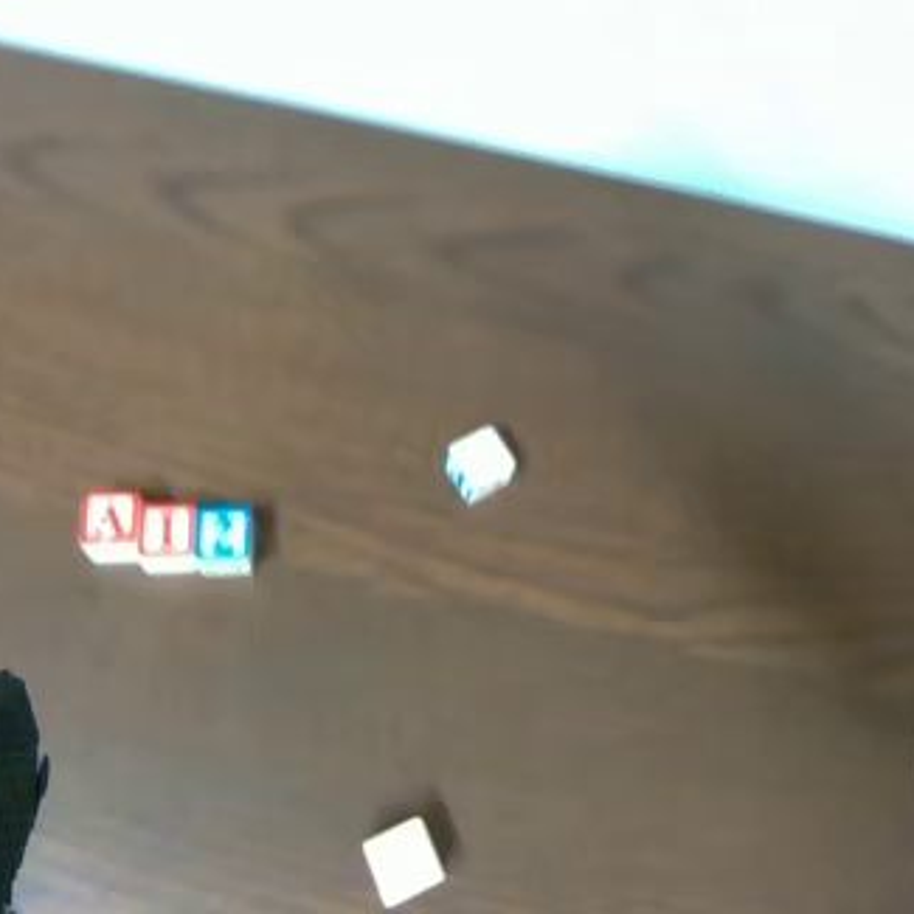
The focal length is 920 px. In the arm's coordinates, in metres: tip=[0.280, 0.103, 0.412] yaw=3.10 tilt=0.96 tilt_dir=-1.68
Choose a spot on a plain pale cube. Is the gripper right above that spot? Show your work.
Plain pale cube: pixel (403, 853)
Going straight down, the gripper lands at: (389, 894)
Gap right in the image: about 0.005 m
Gap up in the image: about 0.016 m
Image right, in the arm's axes = (cos(yaw), sin(yaw)) = (cos(3.10), sin(3.10)) = (-0.999, 0.042)
Image up, in the arm's axes = (-sin(yaw), cos(yaw)) = (-0.042, -0.999)
Move = gap right * image right + gap up * image up = 0.005 * (-0.999, 0.042) + 0.016 * (-0.042, -0.999) = (-0.006, -0.016) m
Target = tip + move = (0.280, 0.103) + (-0.006, -0.016) = (0.274, 0.087) m
Distance to move = sqrt((-0.006)^2 + (-0.016)^2) = 0.017 m
Lined up (within 0.02 m)? 0.017 < 0.02, so yes
